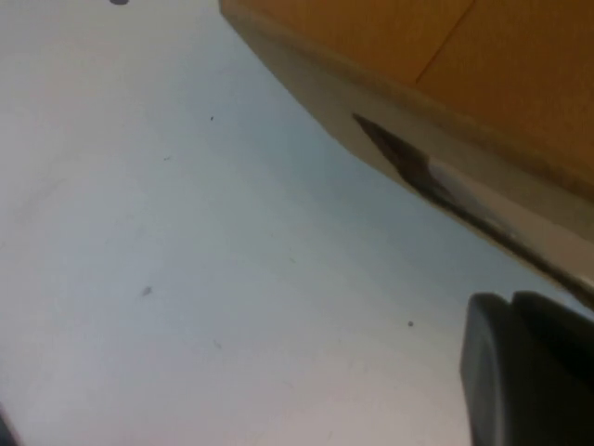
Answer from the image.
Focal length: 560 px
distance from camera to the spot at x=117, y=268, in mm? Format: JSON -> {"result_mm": 444}
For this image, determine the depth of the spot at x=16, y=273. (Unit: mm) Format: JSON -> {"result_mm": 473}
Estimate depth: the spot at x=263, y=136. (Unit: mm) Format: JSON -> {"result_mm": 459}
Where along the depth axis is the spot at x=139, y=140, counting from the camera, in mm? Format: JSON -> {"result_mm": 495}
